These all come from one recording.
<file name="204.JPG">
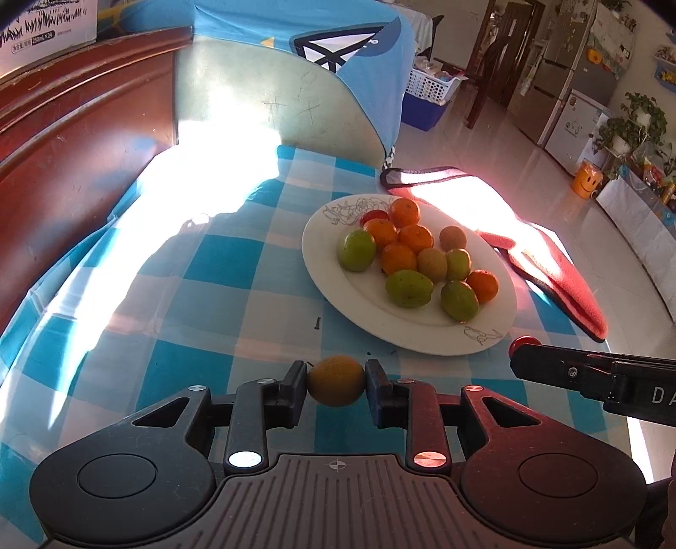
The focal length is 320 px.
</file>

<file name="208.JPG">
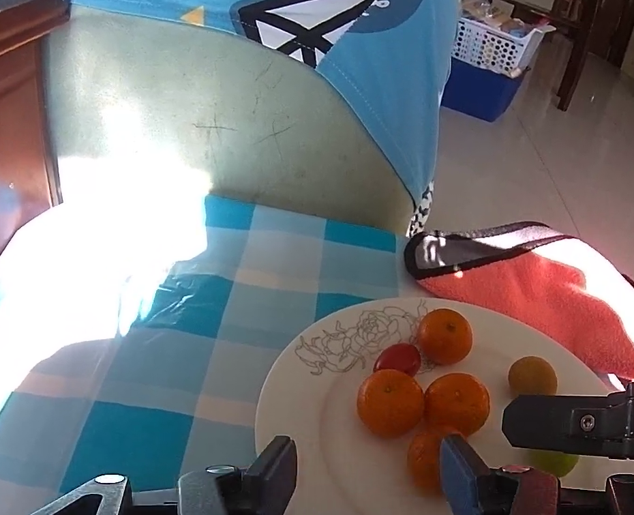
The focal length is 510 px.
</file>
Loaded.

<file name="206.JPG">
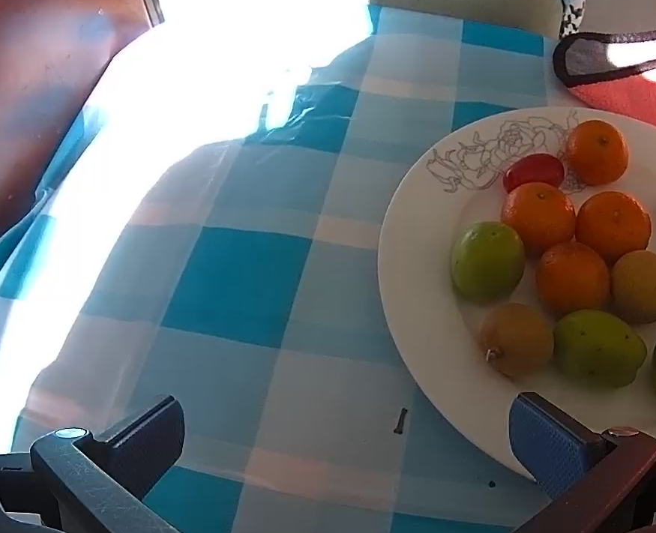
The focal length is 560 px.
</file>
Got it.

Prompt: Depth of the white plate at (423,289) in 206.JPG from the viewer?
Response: 222 millimeters.

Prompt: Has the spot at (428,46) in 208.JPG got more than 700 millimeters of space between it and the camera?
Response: No.

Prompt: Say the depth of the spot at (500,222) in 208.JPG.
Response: 1130 millimeters.

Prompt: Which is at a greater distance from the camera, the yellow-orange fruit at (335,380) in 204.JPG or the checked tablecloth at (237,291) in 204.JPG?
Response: The checked tablecloth.

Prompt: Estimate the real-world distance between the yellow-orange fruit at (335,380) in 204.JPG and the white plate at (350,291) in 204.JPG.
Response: 113 millimeters.

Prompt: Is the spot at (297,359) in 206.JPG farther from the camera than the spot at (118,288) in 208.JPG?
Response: No.

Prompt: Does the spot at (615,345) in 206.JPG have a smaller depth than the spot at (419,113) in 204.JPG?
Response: Yes.

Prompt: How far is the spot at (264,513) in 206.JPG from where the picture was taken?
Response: 190 millimeters.

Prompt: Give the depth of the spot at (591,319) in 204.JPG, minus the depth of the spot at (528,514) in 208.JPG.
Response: 205 millimeters.

